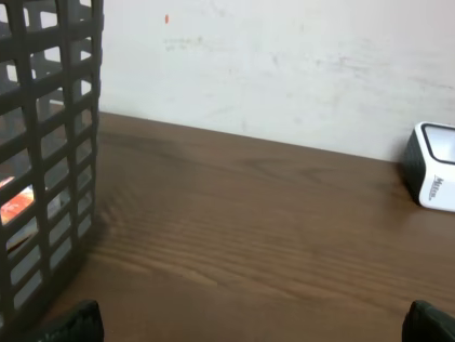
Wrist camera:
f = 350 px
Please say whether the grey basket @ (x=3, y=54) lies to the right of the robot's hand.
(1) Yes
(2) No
(2) No
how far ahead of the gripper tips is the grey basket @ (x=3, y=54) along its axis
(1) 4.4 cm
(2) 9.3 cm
(2) 9.3 cm
